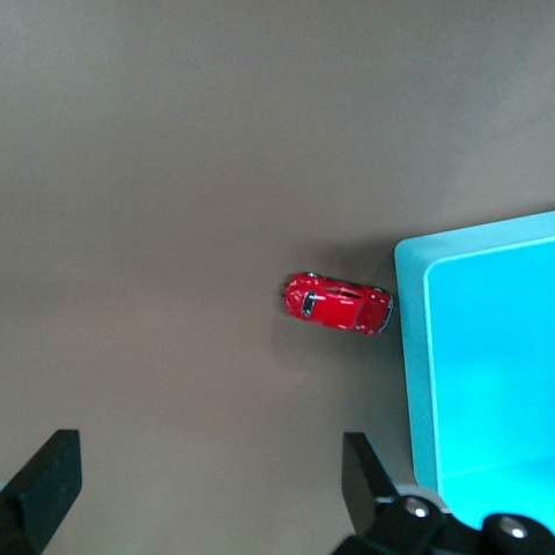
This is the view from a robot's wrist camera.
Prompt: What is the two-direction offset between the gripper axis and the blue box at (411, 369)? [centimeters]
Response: 18.1 cm to the right and 6.5 cm down.

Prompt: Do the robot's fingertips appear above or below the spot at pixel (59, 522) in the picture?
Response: Above.

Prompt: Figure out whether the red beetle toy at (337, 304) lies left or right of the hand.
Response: Right.

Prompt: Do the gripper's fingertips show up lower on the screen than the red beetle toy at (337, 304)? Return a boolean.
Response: True.

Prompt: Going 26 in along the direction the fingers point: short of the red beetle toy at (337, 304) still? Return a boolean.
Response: False

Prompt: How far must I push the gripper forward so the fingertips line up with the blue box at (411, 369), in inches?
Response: 11.1 in.

